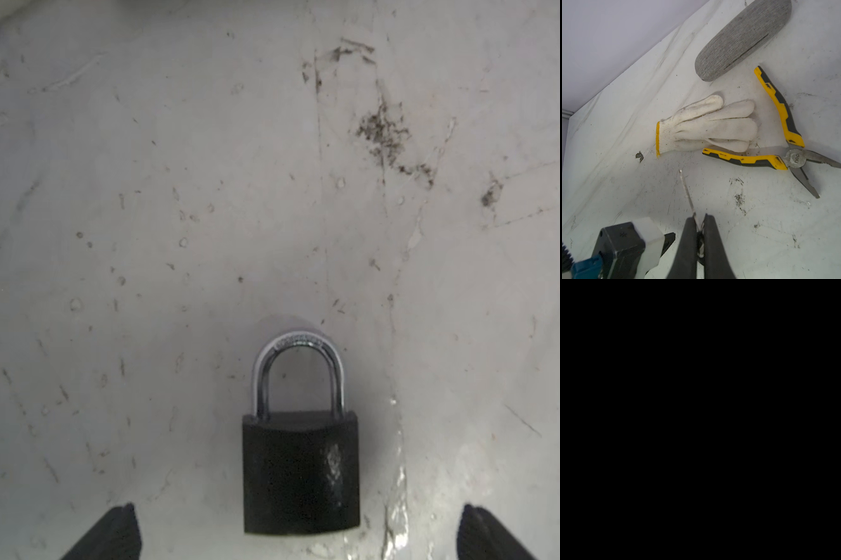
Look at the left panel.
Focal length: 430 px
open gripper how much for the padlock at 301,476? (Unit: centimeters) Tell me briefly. The padlock at 301,476: about 3.1cm.
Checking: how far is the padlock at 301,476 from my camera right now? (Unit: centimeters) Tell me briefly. The depth is 11.3cm.
